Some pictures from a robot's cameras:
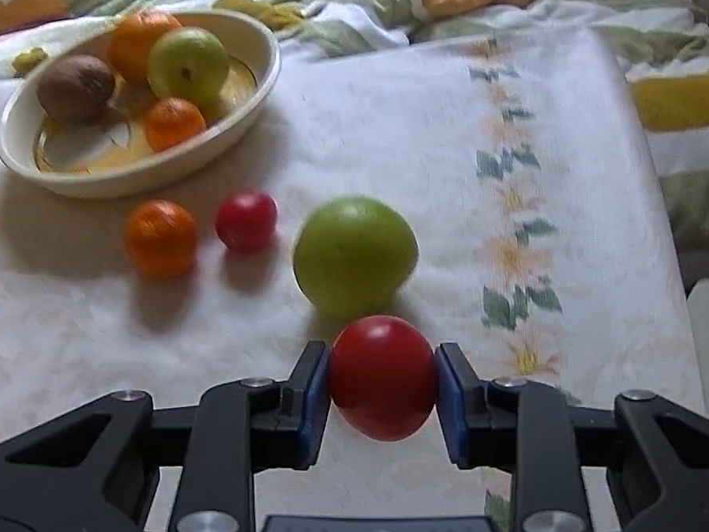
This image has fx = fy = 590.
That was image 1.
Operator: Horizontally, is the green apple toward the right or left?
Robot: Left.
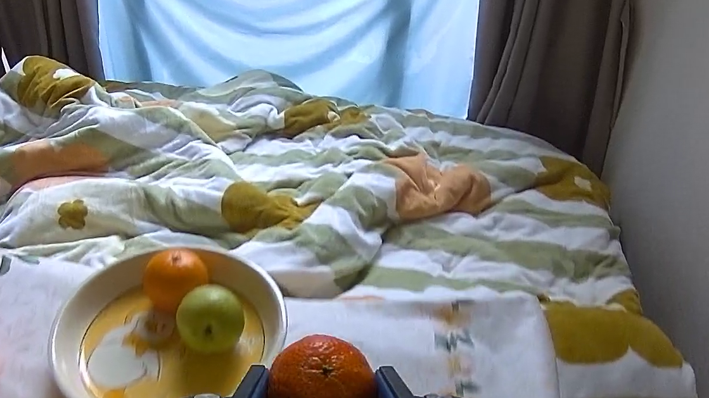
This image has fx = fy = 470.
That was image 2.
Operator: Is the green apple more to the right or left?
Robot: Left.
